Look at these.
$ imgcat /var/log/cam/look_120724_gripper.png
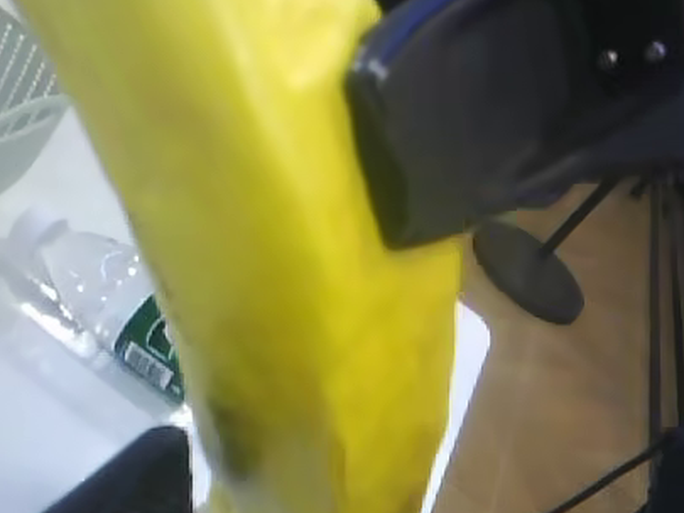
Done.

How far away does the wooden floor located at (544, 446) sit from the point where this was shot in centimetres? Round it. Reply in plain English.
That's 189 centimeters.
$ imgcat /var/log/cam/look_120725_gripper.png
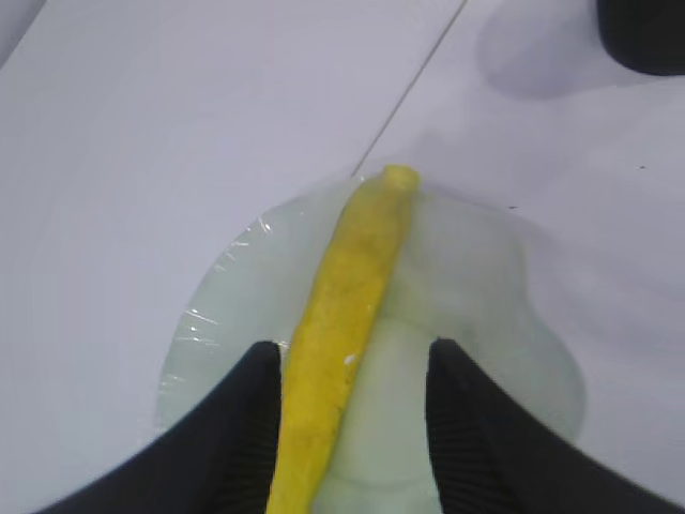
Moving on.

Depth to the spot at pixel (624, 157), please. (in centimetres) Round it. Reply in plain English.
About 27 centimeters from the camera.
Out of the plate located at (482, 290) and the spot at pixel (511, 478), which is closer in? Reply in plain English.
Pretty sure it's the spot at pixel (511, 478).
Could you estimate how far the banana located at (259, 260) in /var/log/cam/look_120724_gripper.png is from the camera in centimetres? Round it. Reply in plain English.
I'd estimate 10 centimeters.
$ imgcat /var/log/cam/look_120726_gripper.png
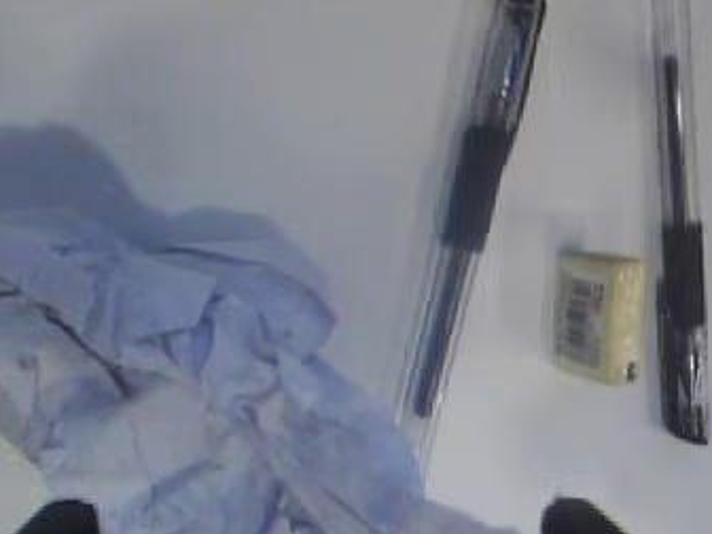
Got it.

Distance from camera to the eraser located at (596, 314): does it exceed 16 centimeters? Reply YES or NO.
YES.
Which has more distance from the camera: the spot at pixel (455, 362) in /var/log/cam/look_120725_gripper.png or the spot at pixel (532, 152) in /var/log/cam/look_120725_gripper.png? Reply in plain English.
That would be the spot at pixel (532, 152) in /var/log/cam/look_120725_gripper.png.
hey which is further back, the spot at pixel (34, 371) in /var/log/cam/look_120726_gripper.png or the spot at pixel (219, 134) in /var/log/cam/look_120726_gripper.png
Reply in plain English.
It's the spot at pixel (219, 134) in /var/log/cam/look_120726_gripper.png.
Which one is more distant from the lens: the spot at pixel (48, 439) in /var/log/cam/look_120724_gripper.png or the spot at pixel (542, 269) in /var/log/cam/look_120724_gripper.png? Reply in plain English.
The spot at pixel (542, 269) in /var/log/cam/look_120724_gripper.png is the farther one.
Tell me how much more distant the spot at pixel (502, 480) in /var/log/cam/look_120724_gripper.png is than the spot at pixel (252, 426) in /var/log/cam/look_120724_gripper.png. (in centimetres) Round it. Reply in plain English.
About 162 centimeters.
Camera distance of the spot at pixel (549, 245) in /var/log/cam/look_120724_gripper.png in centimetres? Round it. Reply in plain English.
234 centimeters from the camera.
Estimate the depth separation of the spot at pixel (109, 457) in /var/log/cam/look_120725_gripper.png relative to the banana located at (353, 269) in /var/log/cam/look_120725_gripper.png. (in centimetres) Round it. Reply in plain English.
9 centimeters, approximately.
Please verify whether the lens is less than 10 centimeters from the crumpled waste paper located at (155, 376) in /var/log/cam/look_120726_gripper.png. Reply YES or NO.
NO.
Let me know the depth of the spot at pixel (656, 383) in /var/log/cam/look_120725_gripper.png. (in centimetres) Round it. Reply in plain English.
About 23 centimeters.
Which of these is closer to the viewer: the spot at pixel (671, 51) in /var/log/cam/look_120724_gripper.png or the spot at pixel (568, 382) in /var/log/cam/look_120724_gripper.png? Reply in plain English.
Closer: the spot at pixel (671, 51) in /var/log/cam/look_120724_gripper.png
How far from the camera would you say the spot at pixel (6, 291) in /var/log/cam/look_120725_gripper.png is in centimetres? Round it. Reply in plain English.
The depth is 48 centimeters.
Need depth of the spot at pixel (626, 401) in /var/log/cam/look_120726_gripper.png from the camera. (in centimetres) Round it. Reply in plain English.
Roughly 30 centimeters.
